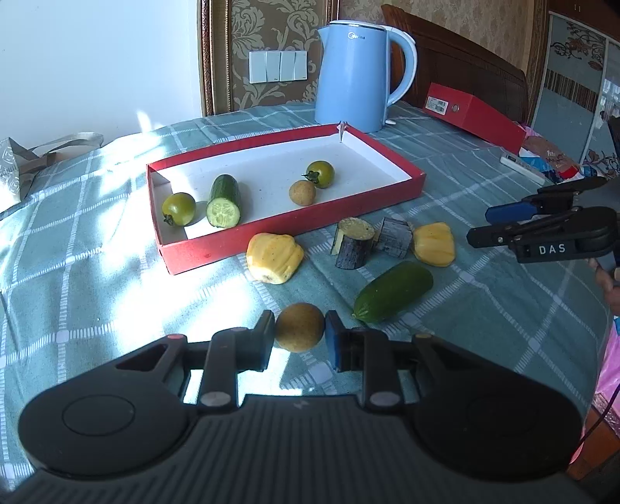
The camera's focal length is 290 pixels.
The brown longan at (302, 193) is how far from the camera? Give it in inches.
12.0 inches
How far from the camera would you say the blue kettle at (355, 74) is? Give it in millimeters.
477 millimeters
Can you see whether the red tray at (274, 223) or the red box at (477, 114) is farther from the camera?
The red box
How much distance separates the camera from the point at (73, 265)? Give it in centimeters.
23.1 centimeters
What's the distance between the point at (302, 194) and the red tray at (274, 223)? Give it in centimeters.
6.5 centimeters
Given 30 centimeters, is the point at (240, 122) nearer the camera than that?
No
